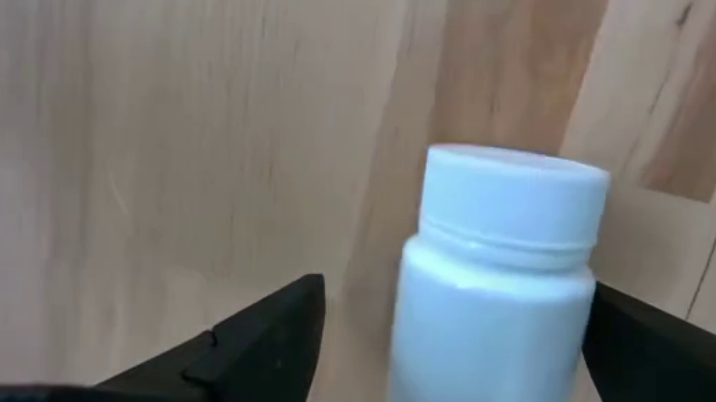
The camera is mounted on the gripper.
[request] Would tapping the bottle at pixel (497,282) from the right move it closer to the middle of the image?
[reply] yes
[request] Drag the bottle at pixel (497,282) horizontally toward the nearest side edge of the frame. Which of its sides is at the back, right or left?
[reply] left
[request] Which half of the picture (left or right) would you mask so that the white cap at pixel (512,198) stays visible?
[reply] left
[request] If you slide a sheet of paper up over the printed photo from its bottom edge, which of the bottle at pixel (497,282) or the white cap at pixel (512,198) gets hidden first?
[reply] the bottle
